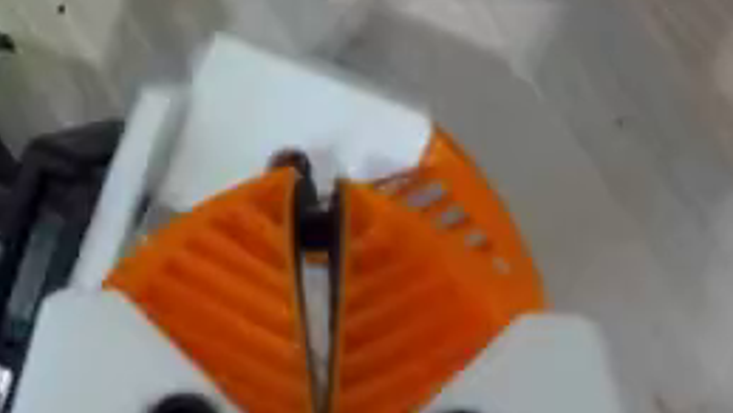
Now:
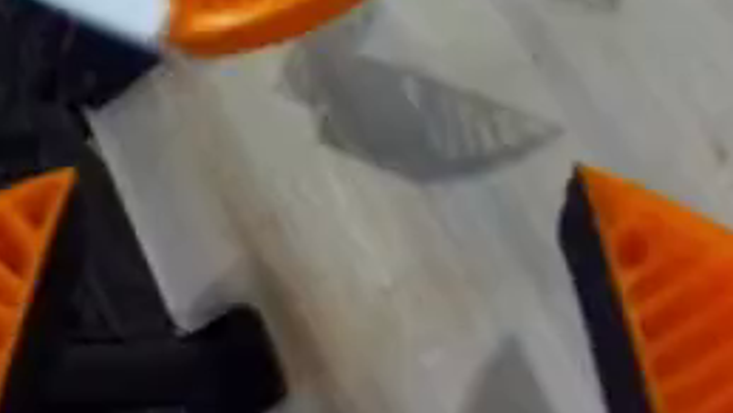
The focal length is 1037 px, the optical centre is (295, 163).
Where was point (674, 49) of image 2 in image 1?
[621, 311]
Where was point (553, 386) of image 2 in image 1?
out of view
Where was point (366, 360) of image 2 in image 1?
out of view
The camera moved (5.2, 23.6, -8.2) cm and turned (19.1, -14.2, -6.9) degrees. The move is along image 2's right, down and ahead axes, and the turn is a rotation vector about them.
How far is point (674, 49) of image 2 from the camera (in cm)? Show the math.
In image 1: (621, 311)
Lens distortion: small
Without the rotation = (621, 311) rotated by (-19.1, 14.2, 6.9) degrees = (953, 814)
Disparity in y = 814 - 49 = 765 px
Pixels from centre = 814 - 163 = 651 px
Depth = (focal length * move down - pixels from centre * move ahead) / disparity = (1037 * 23.6 - 651 * (-8.2)) / 765 = (24473.2 - (-5338.2)) / 765 = 29811.4 / 765 = 39.0 cm
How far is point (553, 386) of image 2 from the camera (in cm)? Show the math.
In image 1: out of view, so can't triangulate
Depth by eye: about 39.0 cm
